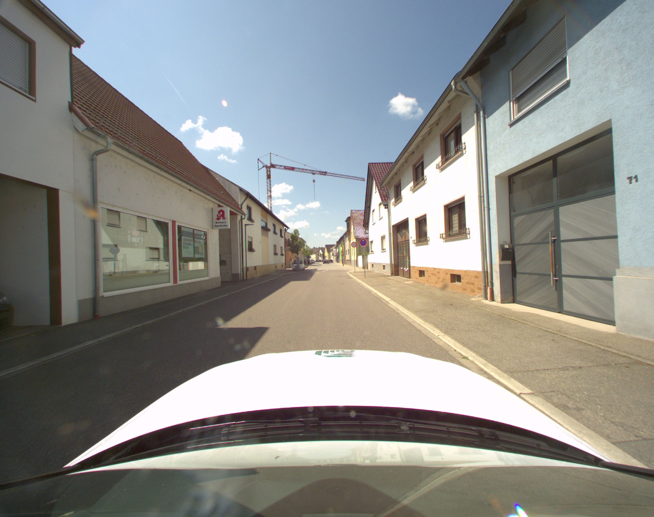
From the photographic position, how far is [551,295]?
567 centimetres

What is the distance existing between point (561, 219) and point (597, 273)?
4.26 feet

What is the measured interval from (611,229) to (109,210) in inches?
483

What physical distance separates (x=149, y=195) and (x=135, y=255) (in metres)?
2.31

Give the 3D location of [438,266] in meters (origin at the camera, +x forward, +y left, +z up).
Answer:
(10.65, -4.67, -0.43)

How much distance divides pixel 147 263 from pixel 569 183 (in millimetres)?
14810

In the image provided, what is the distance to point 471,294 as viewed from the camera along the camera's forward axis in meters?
8.27

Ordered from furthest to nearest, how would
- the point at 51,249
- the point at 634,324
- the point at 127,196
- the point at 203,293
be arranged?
1. the point at 203,293
2. the point at 127,196
3. the point at 51,249
4. the point at 634,324

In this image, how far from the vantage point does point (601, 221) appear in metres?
4.58

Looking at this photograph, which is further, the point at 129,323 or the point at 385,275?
the point at 385,275

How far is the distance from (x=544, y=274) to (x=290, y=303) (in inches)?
282

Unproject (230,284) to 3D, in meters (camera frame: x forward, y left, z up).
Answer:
(16.36, 6.74, -1.80)

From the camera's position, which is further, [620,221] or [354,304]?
[354,304]

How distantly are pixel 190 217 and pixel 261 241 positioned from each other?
44.1 ft

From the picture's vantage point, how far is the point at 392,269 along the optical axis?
58.8ft

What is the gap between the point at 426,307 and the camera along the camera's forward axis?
23.4ft

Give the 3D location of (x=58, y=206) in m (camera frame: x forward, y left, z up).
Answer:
(6.16, 6.86, 1.25)

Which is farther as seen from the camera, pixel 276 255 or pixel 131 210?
pixel 276 255

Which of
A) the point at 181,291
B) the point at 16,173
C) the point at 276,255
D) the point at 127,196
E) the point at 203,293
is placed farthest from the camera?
the point at 276,255

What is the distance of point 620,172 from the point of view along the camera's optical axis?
4.03 meters

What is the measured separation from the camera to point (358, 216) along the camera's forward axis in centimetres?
4503

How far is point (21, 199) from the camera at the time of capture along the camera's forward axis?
6.16 metres

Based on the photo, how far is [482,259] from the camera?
24.3 ft
